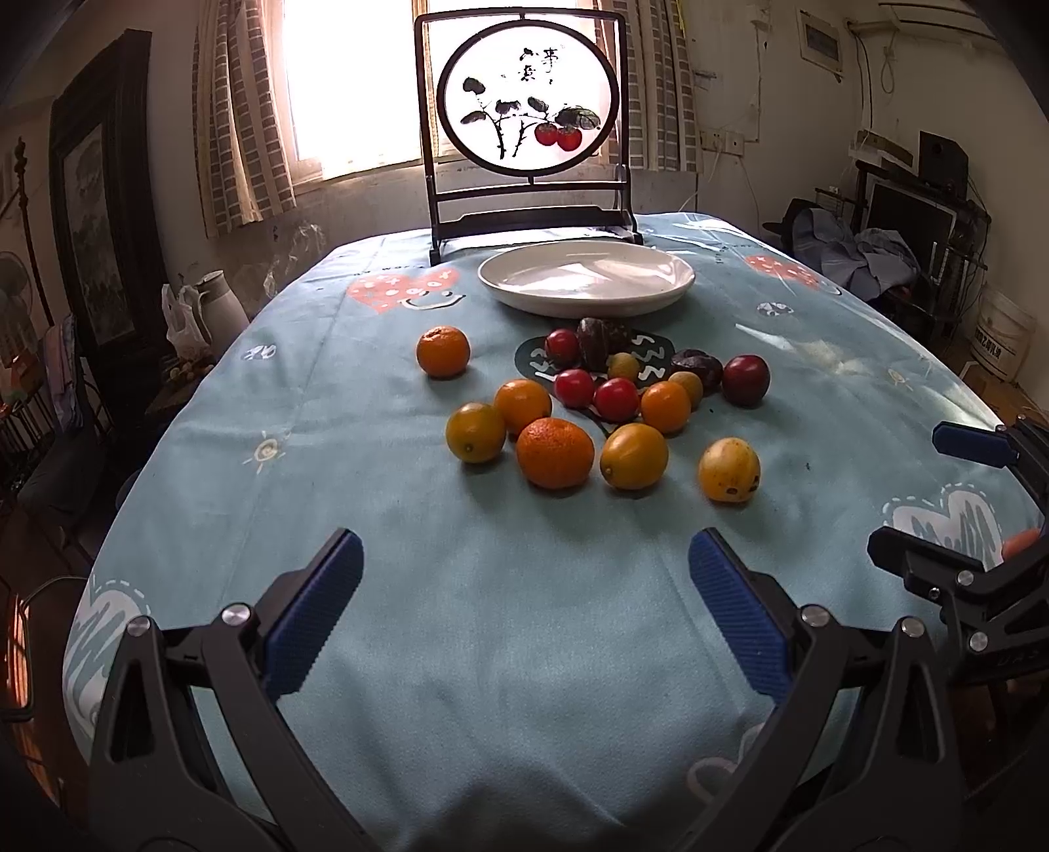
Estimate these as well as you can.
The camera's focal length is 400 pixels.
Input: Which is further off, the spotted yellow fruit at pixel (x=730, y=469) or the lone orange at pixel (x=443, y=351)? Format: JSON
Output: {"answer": "lone orange"}
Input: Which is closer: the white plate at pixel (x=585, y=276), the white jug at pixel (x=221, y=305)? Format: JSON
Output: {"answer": "white plate"}
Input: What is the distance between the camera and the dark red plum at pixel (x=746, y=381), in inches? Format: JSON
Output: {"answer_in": 11}
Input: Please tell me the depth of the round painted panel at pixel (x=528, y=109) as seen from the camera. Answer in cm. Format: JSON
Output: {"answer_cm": 53}
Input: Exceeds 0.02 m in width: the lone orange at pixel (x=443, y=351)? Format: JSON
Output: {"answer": true}
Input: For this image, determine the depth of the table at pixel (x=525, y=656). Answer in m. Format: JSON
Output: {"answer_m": 0.15}
